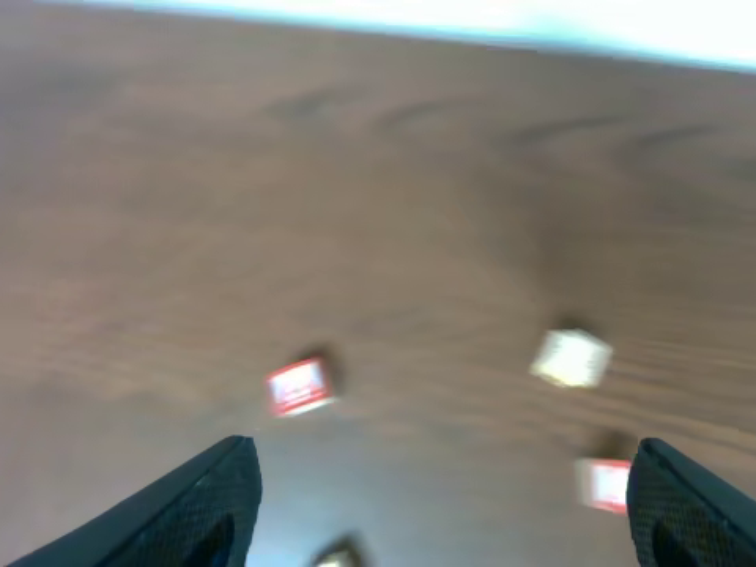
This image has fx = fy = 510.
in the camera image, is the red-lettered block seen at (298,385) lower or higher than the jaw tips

In the camera image, the red-lettered block seen at (298,385) appears higher than the jaw tips.

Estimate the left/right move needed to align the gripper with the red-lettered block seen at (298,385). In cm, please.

Close to 10.2 cm to the left.

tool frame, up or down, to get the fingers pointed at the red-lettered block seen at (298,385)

Shift down.

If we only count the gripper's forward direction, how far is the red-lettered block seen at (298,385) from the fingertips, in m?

0.228 m ahead.

